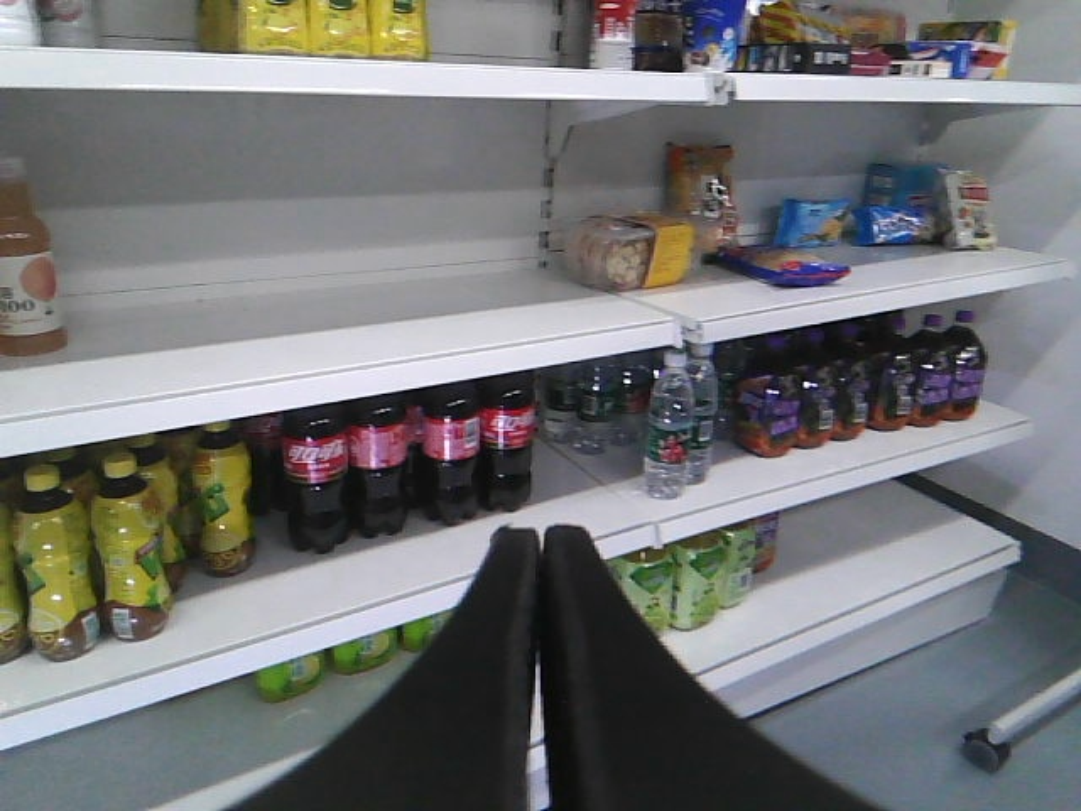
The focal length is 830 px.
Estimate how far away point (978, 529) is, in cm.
170.5
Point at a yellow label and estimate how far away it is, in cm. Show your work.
Pixel: (328, 43)
Opposite edges: (309, 28), (367, 28)
Span in pixels = 367 - 309 = 58 px
Physical span ≈ 5.6 cm
Distance from the camera = focal length * physical span / span in pixels = 830 * 5.6 / 58 = 80.1 cm
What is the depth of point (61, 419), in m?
0.732
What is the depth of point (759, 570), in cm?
149.5
